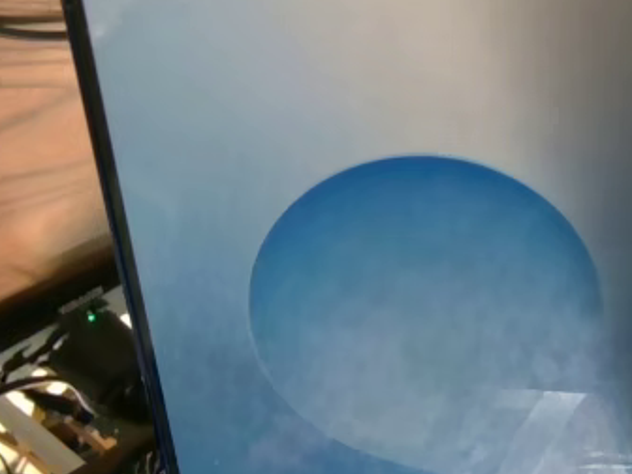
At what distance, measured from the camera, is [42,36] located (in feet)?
1.010

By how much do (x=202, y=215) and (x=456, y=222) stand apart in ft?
0.101

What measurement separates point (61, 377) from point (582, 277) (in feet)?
1.686

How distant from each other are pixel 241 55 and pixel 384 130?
1.7 cm

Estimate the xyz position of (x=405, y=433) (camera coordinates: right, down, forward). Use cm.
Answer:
(1.3, 2.8, 8.6)

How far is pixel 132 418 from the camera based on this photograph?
49.5 centimetres

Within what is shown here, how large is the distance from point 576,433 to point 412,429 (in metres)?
0.023

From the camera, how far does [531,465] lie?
0.084 m

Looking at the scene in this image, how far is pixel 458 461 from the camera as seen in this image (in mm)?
86

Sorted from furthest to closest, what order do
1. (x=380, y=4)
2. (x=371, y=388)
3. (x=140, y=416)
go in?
(x=140, y=416) → (x=371, y=388) → (x=380, y=4)

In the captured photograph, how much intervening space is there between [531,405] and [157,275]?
0.052 m

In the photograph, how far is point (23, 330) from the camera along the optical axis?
1.611 ft

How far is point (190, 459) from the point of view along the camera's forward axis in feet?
0.303

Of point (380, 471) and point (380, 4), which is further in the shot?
point (380, 471)

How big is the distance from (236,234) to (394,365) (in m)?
0.027

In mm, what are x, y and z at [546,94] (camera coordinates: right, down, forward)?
(25, -15, 63)

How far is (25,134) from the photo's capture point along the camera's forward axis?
35.4 cm

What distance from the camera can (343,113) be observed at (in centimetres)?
6.9

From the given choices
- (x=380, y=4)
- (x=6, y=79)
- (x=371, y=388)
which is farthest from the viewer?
(x=6, y=79)

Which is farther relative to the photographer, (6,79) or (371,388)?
(6,79)

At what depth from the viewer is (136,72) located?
0.072 metres

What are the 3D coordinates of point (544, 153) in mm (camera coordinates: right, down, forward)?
(26, -10, 66)

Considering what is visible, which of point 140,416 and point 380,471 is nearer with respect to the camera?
point 380,471
